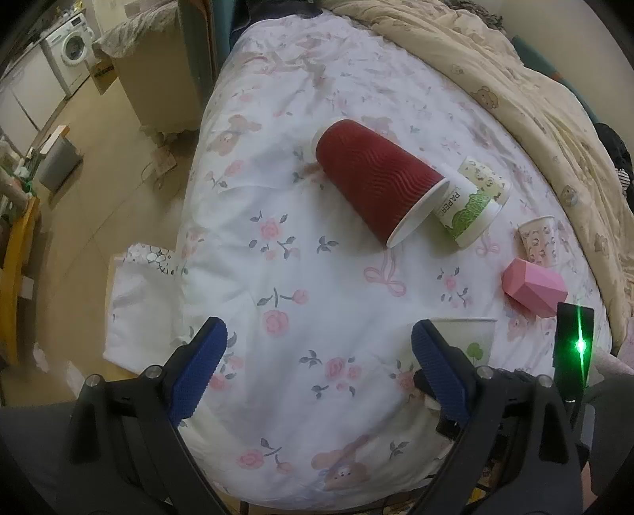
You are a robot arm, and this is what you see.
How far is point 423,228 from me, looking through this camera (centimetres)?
approx. 25.7 cm
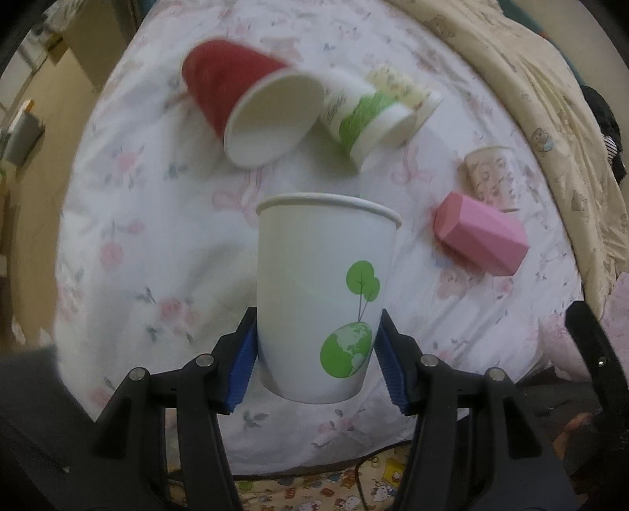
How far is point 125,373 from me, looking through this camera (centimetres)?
approx. 12.2 cm
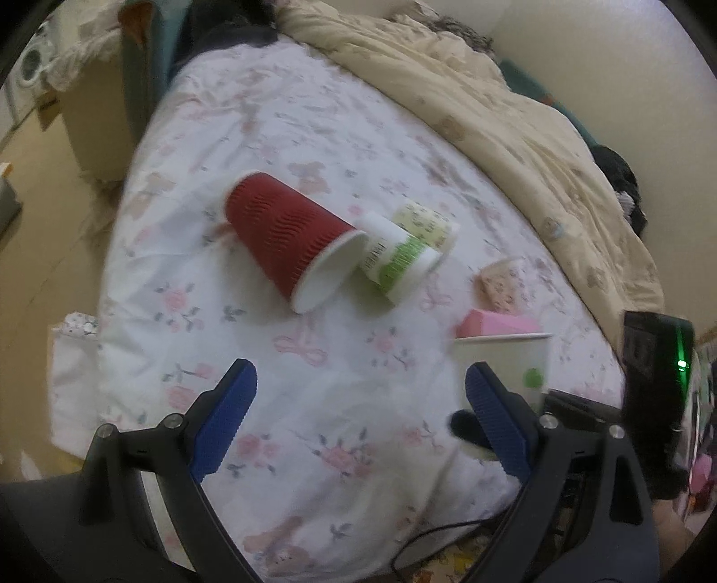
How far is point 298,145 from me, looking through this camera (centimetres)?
approx. 34.6 cm
